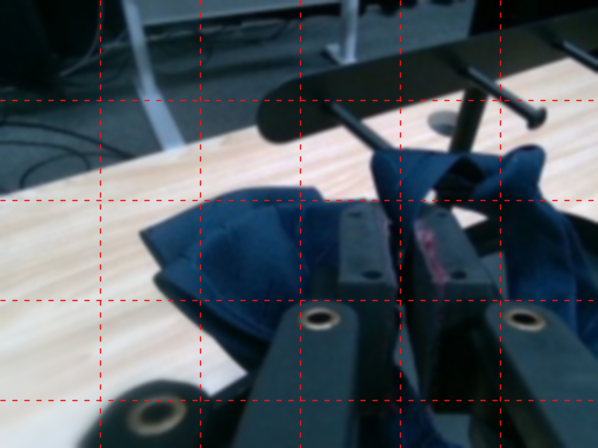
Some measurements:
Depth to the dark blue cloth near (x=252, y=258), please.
The depth is 4.2 in.
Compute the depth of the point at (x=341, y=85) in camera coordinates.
I'd estimate 6.4 in.
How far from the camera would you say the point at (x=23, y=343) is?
12.4 in.
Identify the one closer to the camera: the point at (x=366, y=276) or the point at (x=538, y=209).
Should be the point at (x=366, y=276).
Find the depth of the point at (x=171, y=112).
It's roughly 62.5 in from the lens.
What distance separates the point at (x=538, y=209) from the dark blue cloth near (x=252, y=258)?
Around 2.6 in, point to point.
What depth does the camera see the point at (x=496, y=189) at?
4.4 in or so.
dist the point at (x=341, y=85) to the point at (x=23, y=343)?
About 10.5 in apart.
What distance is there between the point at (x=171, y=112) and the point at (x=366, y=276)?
~63.1 in
